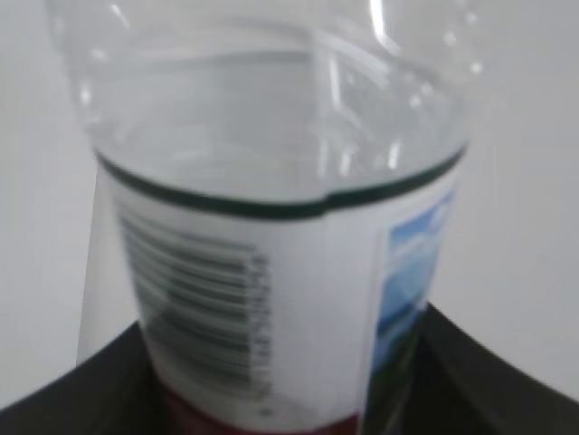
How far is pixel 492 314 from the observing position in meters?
0.30

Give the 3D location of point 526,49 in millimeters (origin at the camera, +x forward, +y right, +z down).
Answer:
(297, 156, -101)

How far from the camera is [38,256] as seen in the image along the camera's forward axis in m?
0.33

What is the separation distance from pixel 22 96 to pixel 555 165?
1.267ft

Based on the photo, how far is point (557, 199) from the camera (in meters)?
0.29

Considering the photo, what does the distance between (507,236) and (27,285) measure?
1.118ft

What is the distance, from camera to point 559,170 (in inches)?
11.62

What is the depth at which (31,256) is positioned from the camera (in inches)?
12.86

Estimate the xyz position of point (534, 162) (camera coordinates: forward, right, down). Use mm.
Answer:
(299, 162, -26)

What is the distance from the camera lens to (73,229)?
0.32 meters

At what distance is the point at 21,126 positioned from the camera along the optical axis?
0.34 metres

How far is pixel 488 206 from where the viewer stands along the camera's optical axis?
30.4cm

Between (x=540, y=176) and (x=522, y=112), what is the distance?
0.144ft

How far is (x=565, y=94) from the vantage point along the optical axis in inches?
11.53

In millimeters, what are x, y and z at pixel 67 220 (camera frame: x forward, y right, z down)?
(324, -163, 14)

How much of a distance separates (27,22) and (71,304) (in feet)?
0.72

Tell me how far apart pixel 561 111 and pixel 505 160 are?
4.7 cm

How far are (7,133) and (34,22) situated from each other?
0.09m
